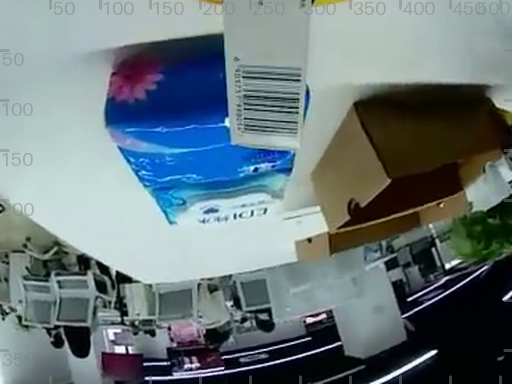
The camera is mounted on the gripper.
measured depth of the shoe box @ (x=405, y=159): 258mm
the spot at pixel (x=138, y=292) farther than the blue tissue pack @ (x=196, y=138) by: 3519mm
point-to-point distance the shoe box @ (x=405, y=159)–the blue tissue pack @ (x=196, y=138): 198mm
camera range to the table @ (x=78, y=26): 144mm
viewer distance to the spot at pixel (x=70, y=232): 465mm
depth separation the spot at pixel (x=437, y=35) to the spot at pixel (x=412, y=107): 85mm
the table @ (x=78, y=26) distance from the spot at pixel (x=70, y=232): 436mm
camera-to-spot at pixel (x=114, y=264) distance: 710mm
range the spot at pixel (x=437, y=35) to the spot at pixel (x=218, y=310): 2856mm
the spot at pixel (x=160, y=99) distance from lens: 169mm
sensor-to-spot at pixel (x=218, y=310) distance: 2686mm
